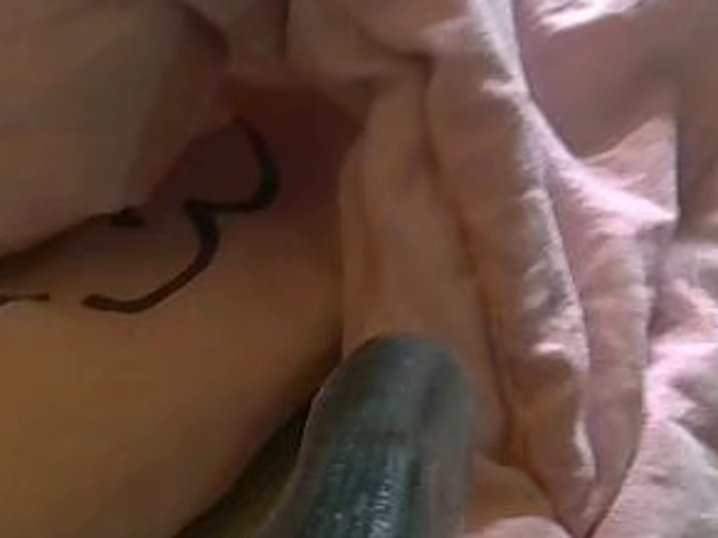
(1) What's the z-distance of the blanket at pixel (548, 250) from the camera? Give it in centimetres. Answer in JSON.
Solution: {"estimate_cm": 14.3}
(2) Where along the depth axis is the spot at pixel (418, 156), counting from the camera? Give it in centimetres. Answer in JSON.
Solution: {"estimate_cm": 14.6}
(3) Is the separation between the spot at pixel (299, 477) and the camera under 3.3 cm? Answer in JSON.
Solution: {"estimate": false}
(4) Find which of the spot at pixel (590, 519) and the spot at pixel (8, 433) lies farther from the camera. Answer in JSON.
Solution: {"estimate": "spot at pixel (8, 433)"}
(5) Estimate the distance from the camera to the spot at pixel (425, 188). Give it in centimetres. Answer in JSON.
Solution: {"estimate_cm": 14.6}
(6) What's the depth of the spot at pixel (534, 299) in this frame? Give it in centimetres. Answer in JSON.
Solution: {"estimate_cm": 14.1}
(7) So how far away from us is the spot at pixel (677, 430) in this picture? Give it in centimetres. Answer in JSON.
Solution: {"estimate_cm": 15.4}
